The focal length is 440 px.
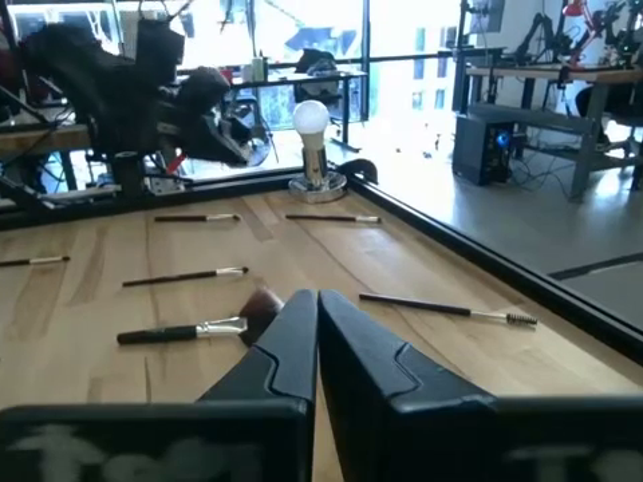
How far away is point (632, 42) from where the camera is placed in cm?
298.1

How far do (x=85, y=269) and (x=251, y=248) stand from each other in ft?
0.671

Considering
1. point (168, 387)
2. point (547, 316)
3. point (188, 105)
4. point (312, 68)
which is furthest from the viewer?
point (312, 68)

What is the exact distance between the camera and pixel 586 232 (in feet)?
8.664

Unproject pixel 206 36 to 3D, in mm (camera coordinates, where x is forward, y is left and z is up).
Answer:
(3913, 1056, 1882)

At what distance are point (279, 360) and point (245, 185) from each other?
0.703 m

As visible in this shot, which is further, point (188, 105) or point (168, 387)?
point (188, 105)

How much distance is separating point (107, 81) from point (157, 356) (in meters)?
0.411

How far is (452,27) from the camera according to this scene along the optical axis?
418.1 cm

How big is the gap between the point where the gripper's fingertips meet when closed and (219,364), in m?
0.271

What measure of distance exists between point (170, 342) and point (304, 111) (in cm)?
43.5

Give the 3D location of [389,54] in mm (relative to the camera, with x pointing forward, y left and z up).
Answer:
(4499, -679, 1903)

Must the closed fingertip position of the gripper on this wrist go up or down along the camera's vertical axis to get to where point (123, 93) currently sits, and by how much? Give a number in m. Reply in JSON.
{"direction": "up", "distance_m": 0.219}

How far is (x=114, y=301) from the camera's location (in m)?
0.439

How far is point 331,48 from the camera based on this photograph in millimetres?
4453

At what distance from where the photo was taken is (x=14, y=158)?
1.439 metres

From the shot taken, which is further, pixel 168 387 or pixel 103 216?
pixel 103 216

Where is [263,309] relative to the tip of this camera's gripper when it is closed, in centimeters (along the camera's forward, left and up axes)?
(27.7, 5.3, -4.4)

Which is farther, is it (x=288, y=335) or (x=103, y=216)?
(x=103, y=216)

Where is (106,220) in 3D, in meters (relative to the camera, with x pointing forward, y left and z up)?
(0.658, 0.338, 0.033)

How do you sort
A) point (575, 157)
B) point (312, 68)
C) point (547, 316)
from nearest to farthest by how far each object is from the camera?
point (547, 316) → point (575, 157) → point (312, 68)

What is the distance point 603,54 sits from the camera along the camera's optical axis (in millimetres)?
3055

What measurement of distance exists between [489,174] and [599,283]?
4.896ft

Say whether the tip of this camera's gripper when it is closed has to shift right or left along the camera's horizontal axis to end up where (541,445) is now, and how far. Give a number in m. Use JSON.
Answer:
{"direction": "right", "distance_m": 0.018}

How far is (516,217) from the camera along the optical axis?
287.0cm

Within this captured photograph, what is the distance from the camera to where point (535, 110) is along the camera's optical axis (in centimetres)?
327.3

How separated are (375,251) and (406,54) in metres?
4.438
